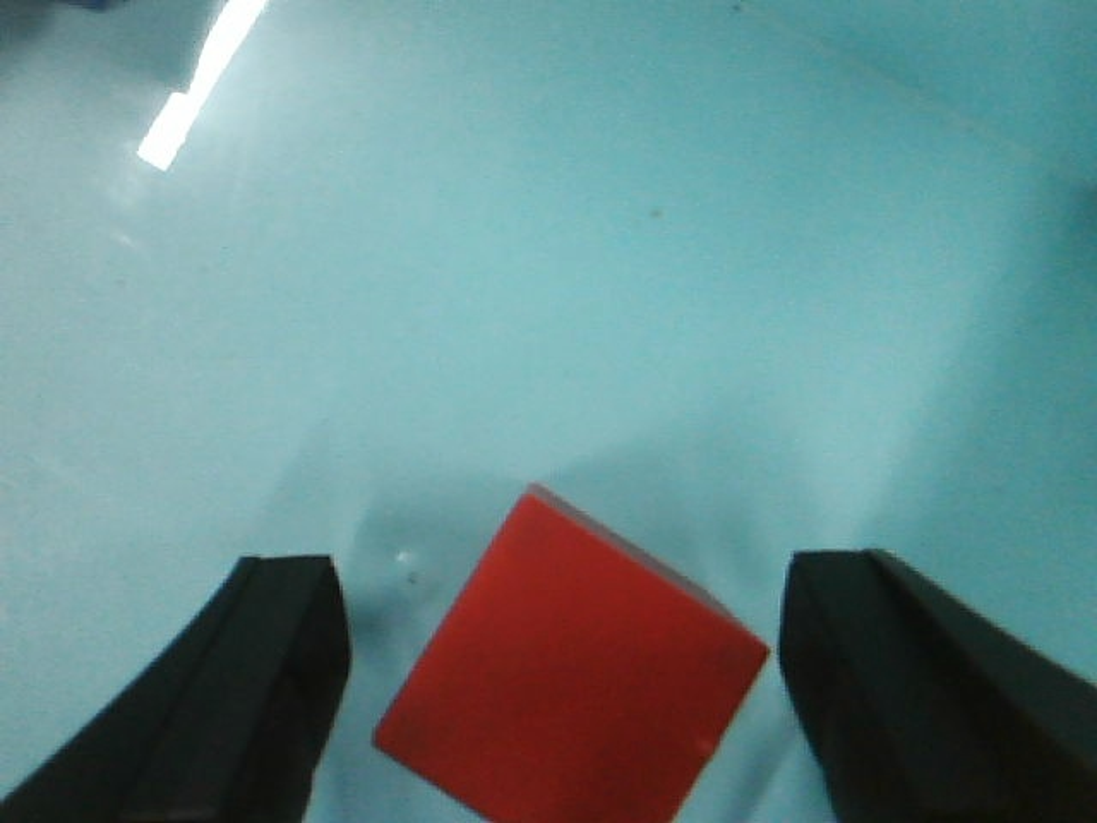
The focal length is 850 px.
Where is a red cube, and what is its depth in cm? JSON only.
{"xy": [580, 681], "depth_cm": 10.8}
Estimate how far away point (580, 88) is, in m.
0.156
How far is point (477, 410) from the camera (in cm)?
15.0
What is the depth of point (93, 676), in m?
0.144
